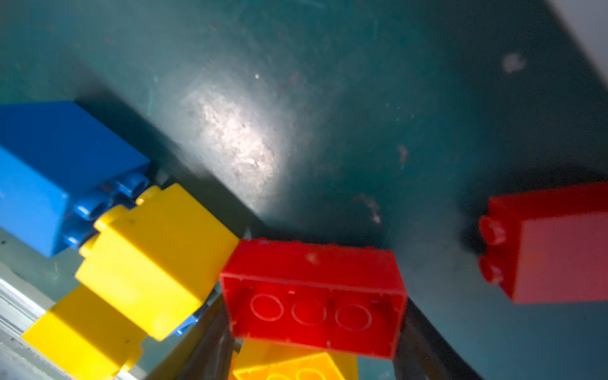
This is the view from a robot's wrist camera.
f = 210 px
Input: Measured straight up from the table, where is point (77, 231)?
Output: 27 millimetres
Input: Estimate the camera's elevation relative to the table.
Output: 80 millimetres
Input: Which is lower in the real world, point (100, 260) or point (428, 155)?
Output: point (428, 155)
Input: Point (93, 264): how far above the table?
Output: 31 millimetres
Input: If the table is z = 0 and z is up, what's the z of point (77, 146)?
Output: 19 millimetres
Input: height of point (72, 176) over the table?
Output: 27 millimetres
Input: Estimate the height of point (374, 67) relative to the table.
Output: 0 millimetres
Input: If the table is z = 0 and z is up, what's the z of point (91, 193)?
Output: 25 millimetres
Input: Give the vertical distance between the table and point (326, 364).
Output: 23 millimetres
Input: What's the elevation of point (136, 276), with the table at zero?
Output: 31 millimetres
